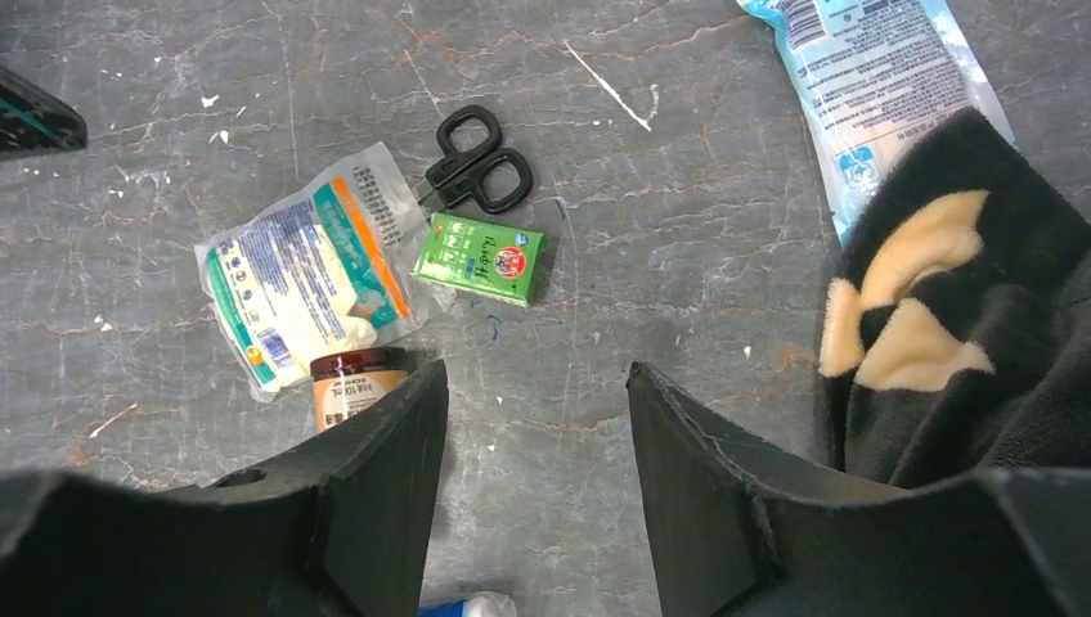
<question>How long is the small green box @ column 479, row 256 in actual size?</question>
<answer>about 5.5 centimeters</answer>
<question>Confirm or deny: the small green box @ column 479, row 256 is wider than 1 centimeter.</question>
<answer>yes</answer>
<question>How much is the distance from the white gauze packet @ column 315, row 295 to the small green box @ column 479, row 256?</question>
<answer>about 9.0 centimeters</answer>
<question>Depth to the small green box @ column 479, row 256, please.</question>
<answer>about 26.9 centimeters</answer>
